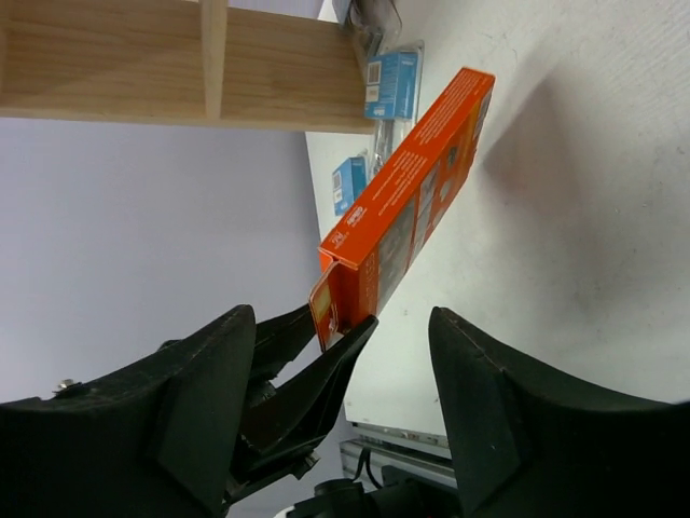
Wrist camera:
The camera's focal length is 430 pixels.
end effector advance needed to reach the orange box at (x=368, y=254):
57 mm
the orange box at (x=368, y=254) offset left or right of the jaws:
16 mm to the right
